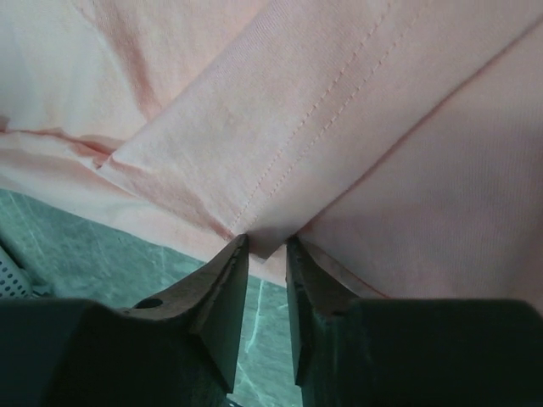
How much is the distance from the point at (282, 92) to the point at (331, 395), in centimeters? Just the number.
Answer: 8.7
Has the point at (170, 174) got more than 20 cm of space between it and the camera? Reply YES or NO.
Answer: NO
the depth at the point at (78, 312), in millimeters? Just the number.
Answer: 34
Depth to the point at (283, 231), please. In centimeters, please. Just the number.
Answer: 14.2
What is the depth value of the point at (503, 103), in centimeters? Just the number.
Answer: 8.3
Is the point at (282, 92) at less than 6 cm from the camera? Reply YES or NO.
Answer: NO
